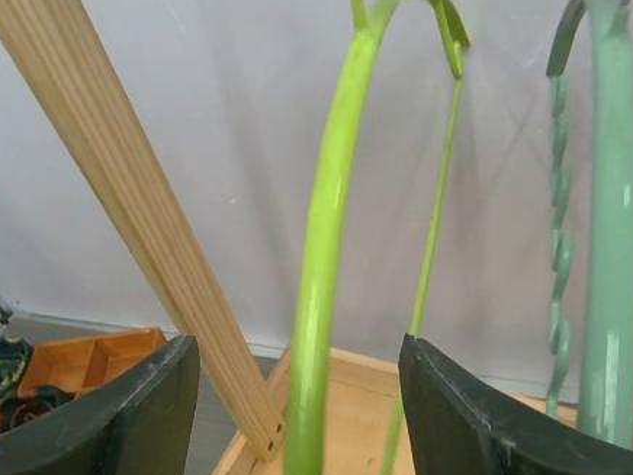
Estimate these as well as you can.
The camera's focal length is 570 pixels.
Input: From the point at x=424, y=37, how far is the point at x=500, y=443? (Unit: centimeters)
Output: Close to 40 cm.
Input: How much distance separates the camera from the point at x=500, y=443? (Unit: centimeters)
Output: It's roughly 8 cm from the lens.
Input: The point at x=212, y=163 from the point at x=54, y=234, distance? (Unit: centimeters)
Output: Looks like 29 cm.
Input: How far is the point at x=241, y=374 from me, looking through this camera? (Unit: centimeters)
Output: I'd say 52 cm.
Input: How distant is the point at x=244, y=461 from the point at x=241, y=374? (Unit: centimeters)
Output: Somewhere around 13 cm.
